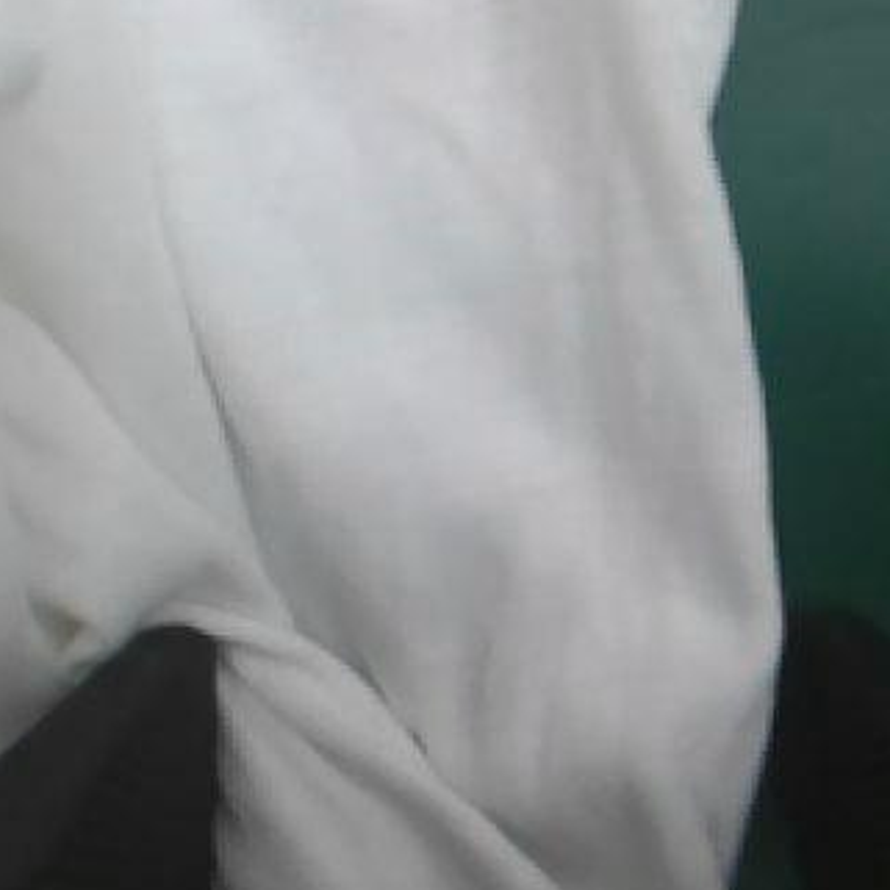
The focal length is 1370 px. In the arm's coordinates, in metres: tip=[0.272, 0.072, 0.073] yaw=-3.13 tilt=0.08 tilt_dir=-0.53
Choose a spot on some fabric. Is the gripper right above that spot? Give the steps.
Fabric: at (156, 198)
Going straight down, the gripper lands at: (486, 717)
Error right in the image: about -0.026 m
Error up in the image: about 0.046 m
Image right, in the arm's axes = (cos(yaw), sin(yaw)) = (cos(-3.13), sin(-3.13)) = (-1.000, -0.012)
Image up, in the arm's axes = (-sin(yaw), cos(yaw)) = (0.012, -1.000)
Move = error right * image right + error up * image up = -0.026 * (-1.000, -0.012) + 0.046 * (0.012, -1.000) = (0.027, -0.046) m
Goal = tip + move = (0.272, 0.072) + (0.027, -0.046) = (0.299, 0.026) m
Length of the move = sqrt(0.027^2 + (-0.046)^2) = 0.053 m
Lined up (within 0.02 m)? 0.053 >= 0.02, so no
